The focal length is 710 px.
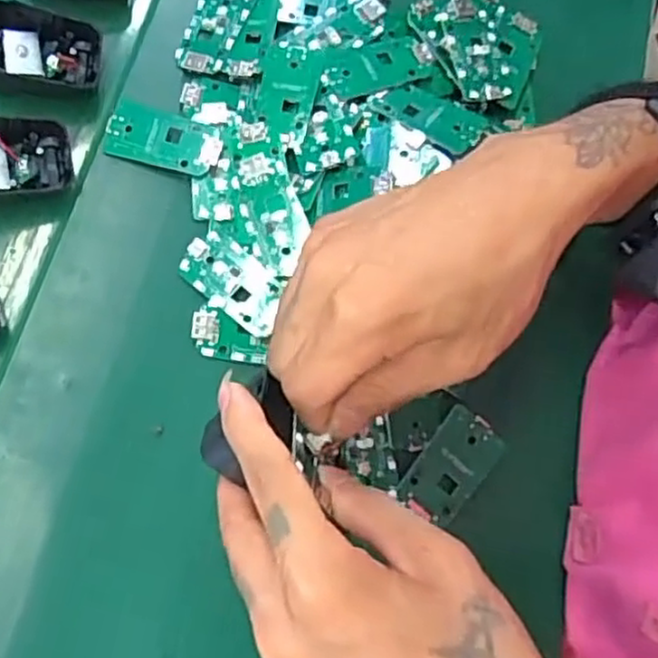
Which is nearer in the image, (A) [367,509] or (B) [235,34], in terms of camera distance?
(A) [367,509]

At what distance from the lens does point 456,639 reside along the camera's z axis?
0.24 metres

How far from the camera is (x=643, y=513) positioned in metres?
0.34

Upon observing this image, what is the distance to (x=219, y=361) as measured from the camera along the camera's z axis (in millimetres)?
359

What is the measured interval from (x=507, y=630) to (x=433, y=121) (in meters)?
0.25

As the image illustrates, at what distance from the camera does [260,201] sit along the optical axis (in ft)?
1.20

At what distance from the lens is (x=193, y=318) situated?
1.173 feet

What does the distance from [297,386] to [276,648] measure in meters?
0.09

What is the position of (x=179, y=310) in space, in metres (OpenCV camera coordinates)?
(-0.078, -0.010, 0.357)

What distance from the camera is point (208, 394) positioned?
1.168 ft

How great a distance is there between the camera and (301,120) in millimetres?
379

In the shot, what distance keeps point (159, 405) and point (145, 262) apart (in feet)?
0.24

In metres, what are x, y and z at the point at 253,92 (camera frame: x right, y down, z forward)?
(-0.043, -0.132, 0.383)

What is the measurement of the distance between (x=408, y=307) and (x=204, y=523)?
160 millimetres

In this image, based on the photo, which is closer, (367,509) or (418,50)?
(367,509)

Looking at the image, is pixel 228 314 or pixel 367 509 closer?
pixel 367 509

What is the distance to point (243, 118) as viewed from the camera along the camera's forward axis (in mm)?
380

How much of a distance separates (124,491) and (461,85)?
28.4 centimetres

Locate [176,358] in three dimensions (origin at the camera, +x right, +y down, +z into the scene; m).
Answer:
(-0.078, 0.014, 0.353)

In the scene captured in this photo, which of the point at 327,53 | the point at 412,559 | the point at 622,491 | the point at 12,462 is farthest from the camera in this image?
the point at 327,53

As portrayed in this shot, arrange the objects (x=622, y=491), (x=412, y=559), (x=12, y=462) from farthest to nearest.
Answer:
(x=622, y=491), (x=12, y=462), (x=412, y=559)

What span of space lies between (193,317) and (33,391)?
0.09 meters

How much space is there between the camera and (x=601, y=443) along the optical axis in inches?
14.99
